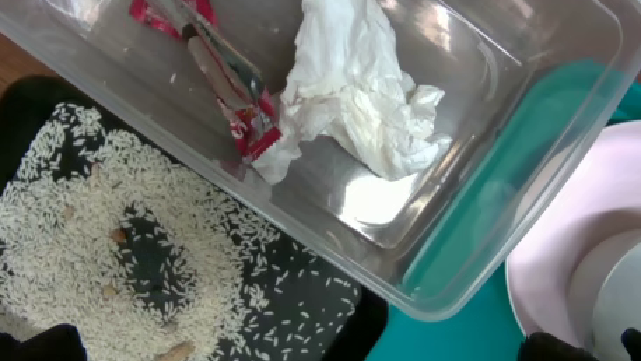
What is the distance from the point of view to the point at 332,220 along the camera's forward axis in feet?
1.012

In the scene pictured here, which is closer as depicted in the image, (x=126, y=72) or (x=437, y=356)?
(x=126, y=72)

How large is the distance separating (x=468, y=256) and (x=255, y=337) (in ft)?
0.529

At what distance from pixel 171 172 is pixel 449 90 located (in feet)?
0.643

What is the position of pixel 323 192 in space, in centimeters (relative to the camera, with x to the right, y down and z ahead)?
(0.2, 0.8, 31.0)

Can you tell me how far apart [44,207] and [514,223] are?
29.2 centimetres

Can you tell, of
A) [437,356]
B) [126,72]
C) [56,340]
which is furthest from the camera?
[437,356]

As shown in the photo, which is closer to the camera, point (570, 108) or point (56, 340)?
point (56, 340)

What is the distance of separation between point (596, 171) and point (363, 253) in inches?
6.81

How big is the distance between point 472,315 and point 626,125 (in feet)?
0.533

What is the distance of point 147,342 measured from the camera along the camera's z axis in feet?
1.018

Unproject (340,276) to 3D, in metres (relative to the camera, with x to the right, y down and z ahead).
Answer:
(0.014, 0.067, 0.317)

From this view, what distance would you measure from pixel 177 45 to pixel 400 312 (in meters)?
0.238

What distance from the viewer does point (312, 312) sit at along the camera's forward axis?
1.040 feet

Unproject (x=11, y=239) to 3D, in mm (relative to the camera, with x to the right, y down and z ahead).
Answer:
(-211, 41, 300)

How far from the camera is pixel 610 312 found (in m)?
0.324

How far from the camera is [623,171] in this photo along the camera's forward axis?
0.322 m

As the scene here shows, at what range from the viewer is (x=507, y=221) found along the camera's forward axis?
223 mm

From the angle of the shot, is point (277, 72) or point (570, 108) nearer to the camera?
point (570, 108)

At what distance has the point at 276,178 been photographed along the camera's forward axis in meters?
0.285

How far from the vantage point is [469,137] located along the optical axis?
1.028 feet

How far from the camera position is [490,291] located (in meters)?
0.324

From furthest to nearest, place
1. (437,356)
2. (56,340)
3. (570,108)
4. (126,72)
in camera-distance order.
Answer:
(437,356) → (126,72) → (570,108) → (56,340)
